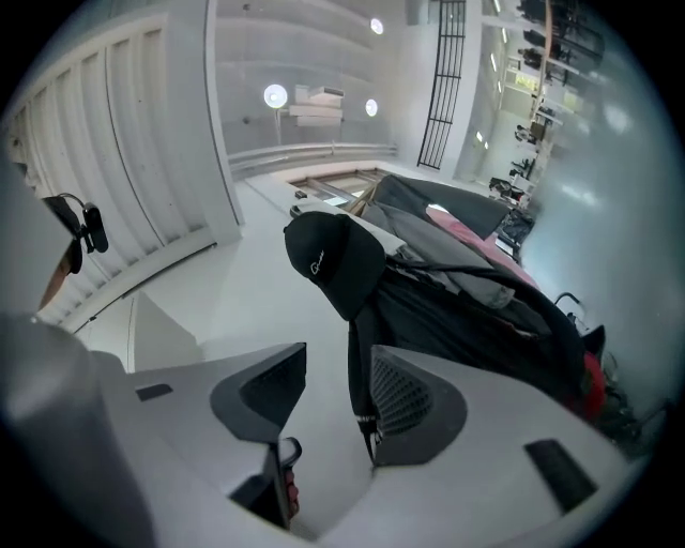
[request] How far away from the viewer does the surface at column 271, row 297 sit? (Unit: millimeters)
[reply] 948
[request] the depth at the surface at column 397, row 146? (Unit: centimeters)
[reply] 483.7
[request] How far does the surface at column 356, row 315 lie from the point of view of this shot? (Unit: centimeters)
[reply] 25.6
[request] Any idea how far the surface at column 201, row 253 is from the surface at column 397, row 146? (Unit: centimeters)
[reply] 656.7
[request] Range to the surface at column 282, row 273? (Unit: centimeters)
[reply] 108.5
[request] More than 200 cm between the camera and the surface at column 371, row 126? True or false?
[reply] true
